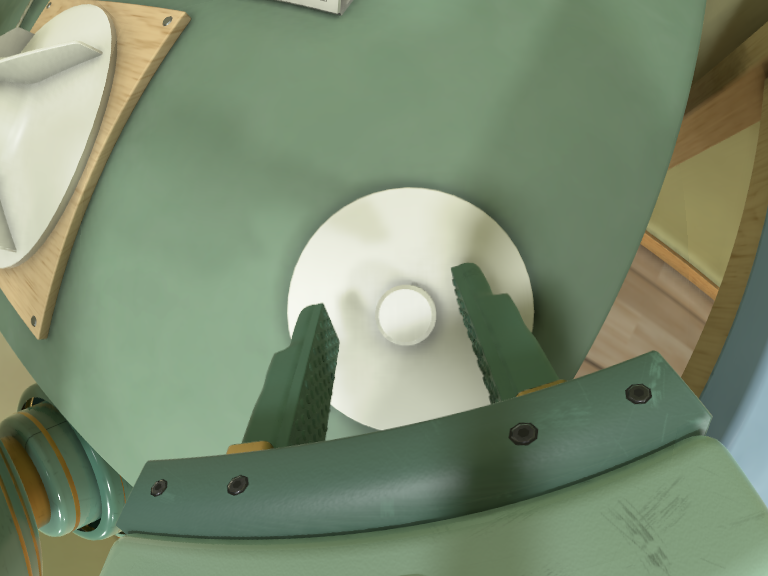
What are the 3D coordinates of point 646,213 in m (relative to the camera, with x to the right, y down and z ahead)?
(0.151, -0.043, 0.186)

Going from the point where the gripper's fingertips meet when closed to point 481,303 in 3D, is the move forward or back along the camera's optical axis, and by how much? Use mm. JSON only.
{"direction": "back", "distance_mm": 38}

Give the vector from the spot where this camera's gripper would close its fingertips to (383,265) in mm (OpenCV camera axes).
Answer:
(-4, -18, 42)

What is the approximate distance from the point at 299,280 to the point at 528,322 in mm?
120

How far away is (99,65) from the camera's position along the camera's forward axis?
0.21 metres

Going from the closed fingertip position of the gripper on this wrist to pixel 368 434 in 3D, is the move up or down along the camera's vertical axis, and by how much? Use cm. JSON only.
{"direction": "down", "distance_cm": 1.9}

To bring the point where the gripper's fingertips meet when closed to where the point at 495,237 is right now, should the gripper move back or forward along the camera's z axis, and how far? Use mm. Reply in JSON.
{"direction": "forward", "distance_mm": 35}

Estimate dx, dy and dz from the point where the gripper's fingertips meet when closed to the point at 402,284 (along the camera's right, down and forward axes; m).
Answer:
(0.006, -0.009, 0.041)

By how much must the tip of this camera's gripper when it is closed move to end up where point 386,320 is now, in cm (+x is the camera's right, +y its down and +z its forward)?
(-0.2, 0.8, 2.4)

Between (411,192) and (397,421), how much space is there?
118mm

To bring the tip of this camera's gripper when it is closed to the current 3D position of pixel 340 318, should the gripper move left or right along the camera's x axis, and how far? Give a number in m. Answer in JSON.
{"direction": "left", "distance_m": 0.026}

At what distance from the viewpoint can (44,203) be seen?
0.706 ft

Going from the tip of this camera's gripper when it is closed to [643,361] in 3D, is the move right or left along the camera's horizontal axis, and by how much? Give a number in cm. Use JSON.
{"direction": "right", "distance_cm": 4.3}

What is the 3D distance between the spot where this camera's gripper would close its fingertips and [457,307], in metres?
0.05

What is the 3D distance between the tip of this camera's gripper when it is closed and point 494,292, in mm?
62

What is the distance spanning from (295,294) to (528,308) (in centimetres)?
12.0

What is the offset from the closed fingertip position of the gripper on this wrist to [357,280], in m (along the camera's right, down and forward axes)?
(-0.017, -0.011, 0.044)

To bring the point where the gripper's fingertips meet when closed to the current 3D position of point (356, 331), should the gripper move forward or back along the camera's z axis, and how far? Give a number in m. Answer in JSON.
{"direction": "forward", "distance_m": 0.044}

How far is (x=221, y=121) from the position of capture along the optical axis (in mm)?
220

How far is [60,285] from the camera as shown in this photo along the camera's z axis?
0.24 meters
